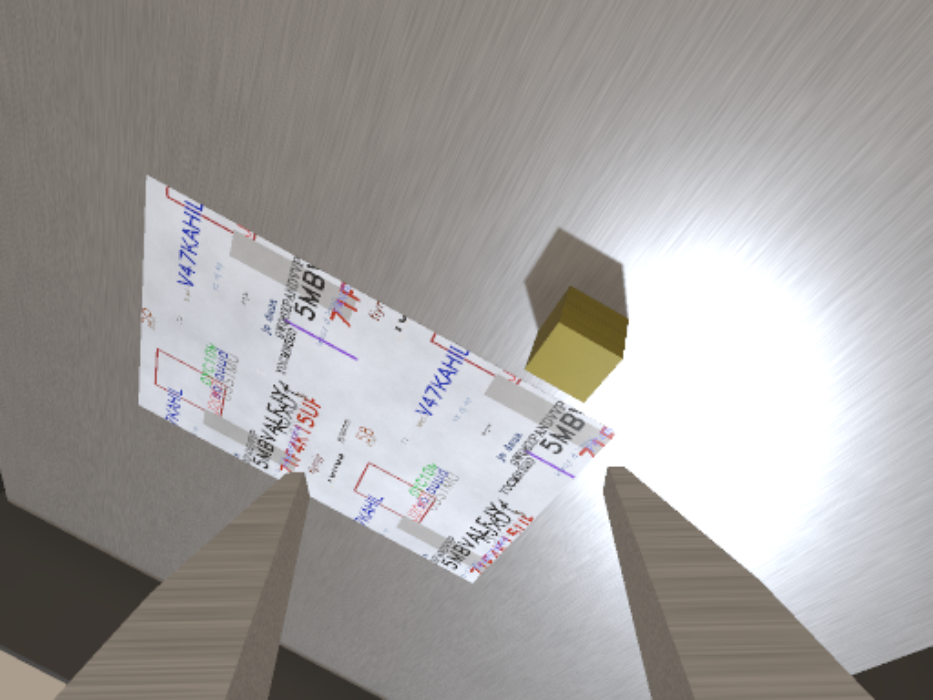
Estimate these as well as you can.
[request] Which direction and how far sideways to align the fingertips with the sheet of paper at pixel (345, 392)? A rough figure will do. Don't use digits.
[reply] left seven centimetres
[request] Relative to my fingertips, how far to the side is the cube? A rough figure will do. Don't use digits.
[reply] right six centimetres
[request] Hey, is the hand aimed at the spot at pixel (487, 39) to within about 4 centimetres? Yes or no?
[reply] no
